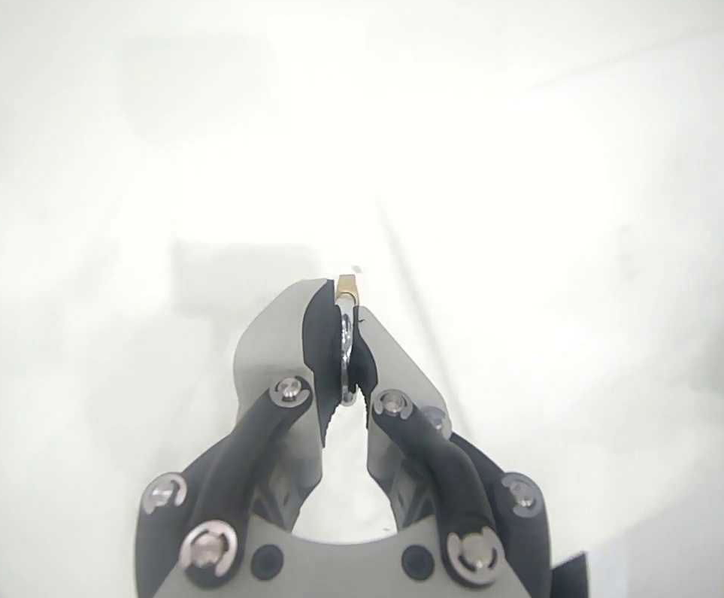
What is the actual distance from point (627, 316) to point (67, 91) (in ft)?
1.097

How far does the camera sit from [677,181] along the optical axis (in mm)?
242

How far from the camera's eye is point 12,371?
0.478 ft

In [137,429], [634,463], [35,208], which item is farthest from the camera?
[634,463]

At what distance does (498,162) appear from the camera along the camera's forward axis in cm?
20.3

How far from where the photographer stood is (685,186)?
0.244 metres

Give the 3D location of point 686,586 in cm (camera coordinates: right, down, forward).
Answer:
(133.5, 117.2, 132.7)

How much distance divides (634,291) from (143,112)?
302 millimetres

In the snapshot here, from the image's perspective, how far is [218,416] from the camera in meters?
0.175

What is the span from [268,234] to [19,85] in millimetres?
118

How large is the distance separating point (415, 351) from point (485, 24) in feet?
0.586

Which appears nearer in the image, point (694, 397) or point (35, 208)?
point (35, 208)

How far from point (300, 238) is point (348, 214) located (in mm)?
27

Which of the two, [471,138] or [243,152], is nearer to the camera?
[243,152]

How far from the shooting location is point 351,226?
0.603 ft

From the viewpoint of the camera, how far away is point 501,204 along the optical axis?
207mm

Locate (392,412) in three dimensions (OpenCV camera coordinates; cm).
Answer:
(0.7, 2.6, 8.2)

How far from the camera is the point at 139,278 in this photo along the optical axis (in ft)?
0.517

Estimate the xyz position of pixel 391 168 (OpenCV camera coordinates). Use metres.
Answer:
(0.015, -0.066, 0.186)

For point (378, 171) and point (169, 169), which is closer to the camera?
point (169, 169)

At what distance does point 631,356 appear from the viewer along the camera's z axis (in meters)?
0.249

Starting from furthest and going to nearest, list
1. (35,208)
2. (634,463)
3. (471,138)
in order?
(634,463)
(471,138)
(35,208)

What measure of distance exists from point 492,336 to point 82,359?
214 mm
